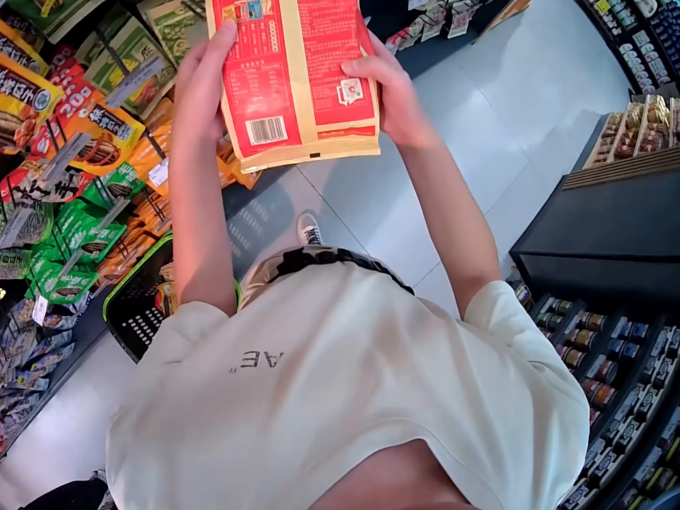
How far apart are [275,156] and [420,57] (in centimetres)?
144.8

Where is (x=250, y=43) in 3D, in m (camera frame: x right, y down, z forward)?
(-0.073, -0.180, 0.200)

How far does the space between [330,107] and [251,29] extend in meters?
0.103

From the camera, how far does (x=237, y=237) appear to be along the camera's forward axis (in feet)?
4.312

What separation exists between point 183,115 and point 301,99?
10.7 cm

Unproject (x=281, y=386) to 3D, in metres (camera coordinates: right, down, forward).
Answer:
(-0.038, 0.092, 0.190)

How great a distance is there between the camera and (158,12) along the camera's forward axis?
0.317 metres

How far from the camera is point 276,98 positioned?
23.1 cm

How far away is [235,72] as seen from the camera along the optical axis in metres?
0.213

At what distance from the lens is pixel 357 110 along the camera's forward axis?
248 mm

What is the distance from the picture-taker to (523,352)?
0.228m

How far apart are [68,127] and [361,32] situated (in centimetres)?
53.1

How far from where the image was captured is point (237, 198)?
124.5cm

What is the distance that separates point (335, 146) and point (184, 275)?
0.215m

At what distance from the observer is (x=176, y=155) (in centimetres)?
23.7

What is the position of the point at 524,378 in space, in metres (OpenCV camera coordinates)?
(0.156, 0.105, 0.200)

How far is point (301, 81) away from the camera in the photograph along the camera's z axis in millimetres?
222

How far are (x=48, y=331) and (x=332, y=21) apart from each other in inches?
65.88
